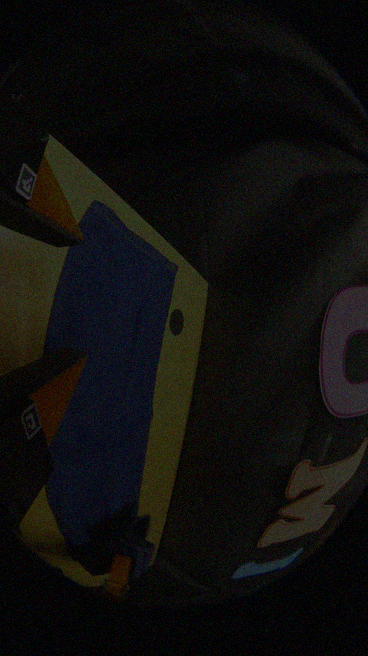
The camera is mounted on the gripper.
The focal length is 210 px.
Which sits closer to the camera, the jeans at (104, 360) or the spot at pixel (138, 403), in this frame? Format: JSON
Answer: {"value": "jeans at (104, 360)"}
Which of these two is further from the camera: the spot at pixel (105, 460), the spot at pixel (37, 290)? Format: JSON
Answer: {"value": "spot at pixel (105, 460)"}
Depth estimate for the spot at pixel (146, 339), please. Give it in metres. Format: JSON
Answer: {"value_m": 0.327}
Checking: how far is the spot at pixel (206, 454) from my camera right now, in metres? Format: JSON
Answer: {"value_m": 0.445}
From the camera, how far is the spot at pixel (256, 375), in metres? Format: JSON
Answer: {"value_m": 0.417}
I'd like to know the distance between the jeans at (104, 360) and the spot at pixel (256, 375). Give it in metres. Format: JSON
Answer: {"value_m": 0.340}
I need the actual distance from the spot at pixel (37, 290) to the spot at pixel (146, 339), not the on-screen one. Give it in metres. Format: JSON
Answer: {"value_m": 0.200}
